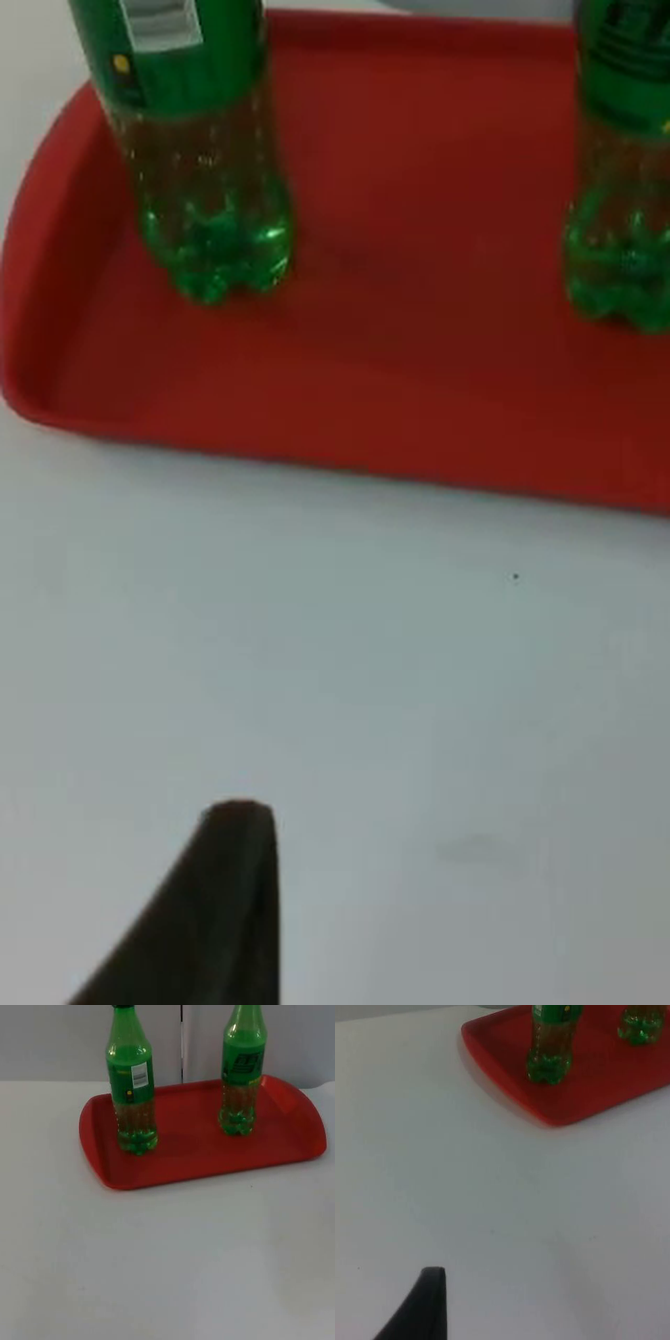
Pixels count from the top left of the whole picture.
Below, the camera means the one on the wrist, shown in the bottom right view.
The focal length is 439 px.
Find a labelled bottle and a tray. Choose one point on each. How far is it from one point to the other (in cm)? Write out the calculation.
Labelled bottle: pixel (552, 1038), depth ~ 55.5 cm
Tray: pixel (585, 1089), depth ~ 60.0 cm
Gap across the image ~ 7.7 cm
Depth gap = 60.0 - 55.5 = 4.5 cm
Total distance = sqrt(gap across the image**2 + depth gap**2) = sqrt(7.7**2 + 4.5**2) = 8.9 cm
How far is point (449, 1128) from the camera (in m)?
0.57
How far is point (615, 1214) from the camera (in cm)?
47.5
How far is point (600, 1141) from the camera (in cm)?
54.4
